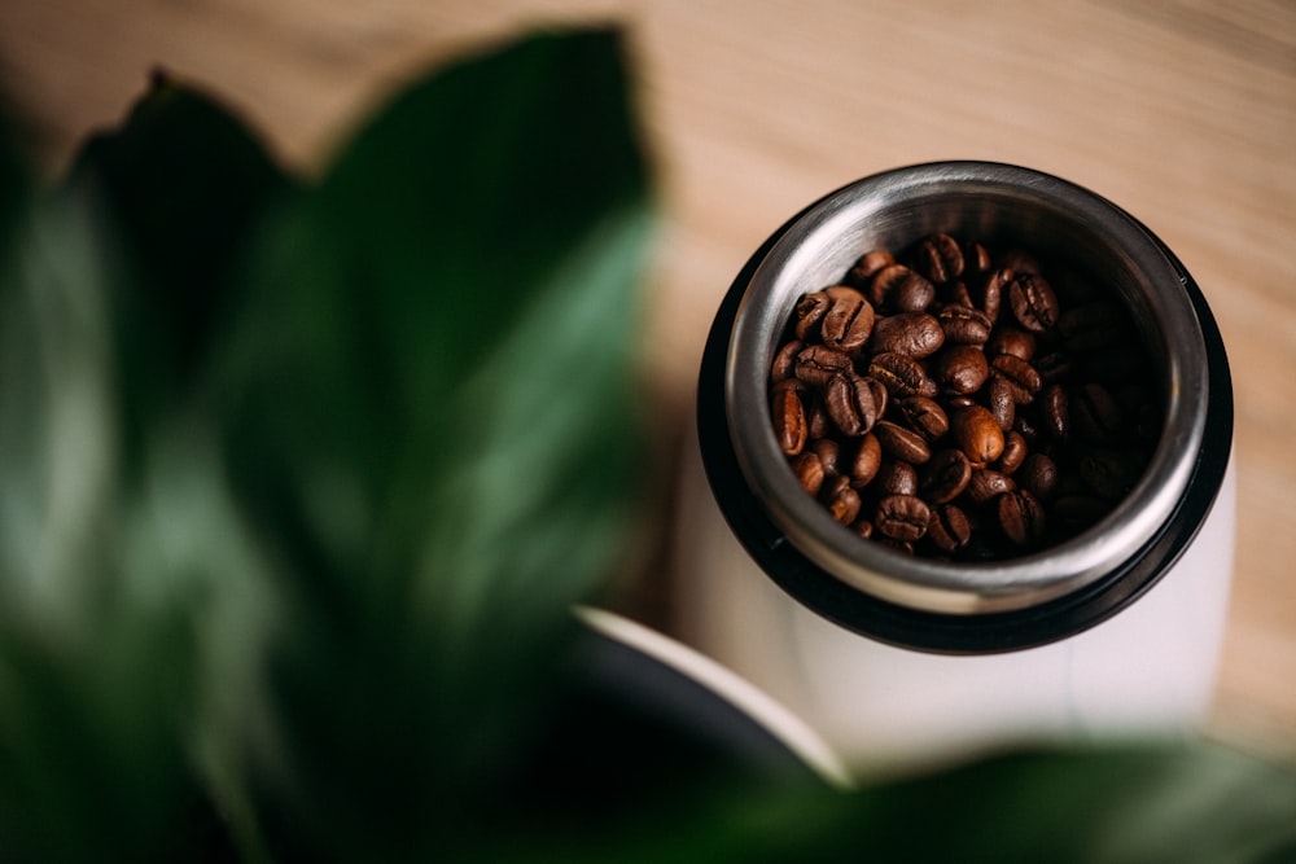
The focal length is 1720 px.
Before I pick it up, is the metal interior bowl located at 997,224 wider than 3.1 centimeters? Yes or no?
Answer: yes
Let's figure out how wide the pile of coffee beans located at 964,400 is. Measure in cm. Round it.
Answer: 6 centimeters
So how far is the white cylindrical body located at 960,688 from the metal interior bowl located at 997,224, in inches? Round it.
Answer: 3 inches
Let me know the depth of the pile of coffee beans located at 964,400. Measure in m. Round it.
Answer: 0.28 meters
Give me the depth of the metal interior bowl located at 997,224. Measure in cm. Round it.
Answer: 29 centimeters
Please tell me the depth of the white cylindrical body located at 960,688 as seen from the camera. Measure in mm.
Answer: 277 millimeters
